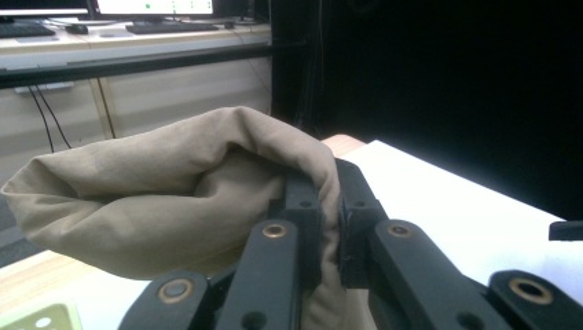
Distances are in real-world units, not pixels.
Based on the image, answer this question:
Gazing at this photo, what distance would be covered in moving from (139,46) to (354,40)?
94.9 cm

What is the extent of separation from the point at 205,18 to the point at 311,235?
77.99 inches

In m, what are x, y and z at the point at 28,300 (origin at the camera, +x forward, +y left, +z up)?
(0.326, 0.289, -0.149)

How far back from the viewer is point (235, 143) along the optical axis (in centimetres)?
10.3

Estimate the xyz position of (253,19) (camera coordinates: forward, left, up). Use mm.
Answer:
(1928, 248, 941)

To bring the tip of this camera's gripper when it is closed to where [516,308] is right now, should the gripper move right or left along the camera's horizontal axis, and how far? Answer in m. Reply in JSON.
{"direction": "right", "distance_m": 0.029}

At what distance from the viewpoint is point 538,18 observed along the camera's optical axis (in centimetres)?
81.0

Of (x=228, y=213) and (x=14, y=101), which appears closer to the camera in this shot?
(x=228, y=213)

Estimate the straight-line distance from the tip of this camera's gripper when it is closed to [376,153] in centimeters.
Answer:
57.2

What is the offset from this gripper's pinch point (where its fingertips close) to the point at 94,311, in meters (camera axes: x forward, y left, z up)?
(0.200, 0.219, -0.148)

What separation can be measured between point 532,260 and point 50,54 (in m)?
1.473

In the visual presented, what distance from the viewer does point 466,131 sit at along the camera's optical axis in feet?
3.396

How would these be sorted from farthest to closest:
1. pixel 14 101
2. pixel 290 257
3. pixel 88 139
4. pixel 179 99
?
1. pixel 179 99
2. pixel 88 139
3. pixel 14 101
4. pixel 290 257

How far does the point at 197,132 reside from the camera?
10.0 cm

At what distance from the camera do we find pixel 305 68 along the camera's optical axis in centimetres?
147.0

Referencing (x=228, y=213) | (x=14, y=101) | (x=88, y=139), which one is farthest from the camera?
(x=88, y=139)

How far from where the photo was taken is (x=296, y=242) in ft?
0.221

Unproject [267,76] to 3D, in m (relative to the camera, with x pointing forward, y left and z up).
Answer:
(1.844, 0.151, 0.549)

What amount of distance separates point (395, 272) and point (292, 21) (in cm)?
150.0

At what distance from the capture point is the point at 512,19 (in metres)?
0.863

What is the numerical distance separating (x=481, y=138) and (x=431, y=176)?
0.561m

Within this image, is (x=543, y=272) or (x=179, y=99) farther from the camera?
(x=179, y=99)

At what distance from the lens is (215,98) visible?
1.641m

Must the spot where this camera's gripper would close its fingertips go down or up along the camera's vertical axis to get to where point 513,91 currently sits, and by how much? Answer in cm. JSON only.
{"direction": "up", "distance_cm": 23.0}

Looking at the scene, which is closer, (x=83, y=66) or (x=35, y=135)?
(x=83, y=66)

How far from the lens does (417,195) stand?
21.05 inches
